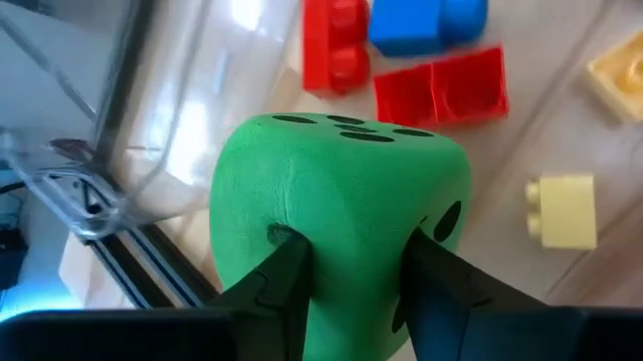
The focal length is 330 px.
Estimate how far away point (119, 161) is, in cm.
37.1
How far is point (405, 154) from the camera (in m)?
0.092
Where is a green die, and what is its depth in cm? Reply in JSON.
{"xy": [352, 179], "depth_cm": 8.4}
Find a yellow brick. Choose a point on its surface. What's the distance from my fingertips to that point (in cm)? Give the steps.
Where the fingertips would meet: pixel (354, 240), depth ≈ 11.0 cm
Yellow brick: pixel (561, 222), depth ≈ 14.2 cm
Ahead = object depth - fingertip depth = 14.2 - 11.0 = 3.2 cm
Right of the fingertips ≈ 9.4 cm
Down from the fingertips ≈ -0.2 cm
Straight-line distance = sqrt(ahead^2 + right^2 + down^2) = sqrt(3.2^2 + 9.4^2 + (-0.2)^2) = 9.9 cm
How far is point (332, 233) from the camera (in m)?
0.086
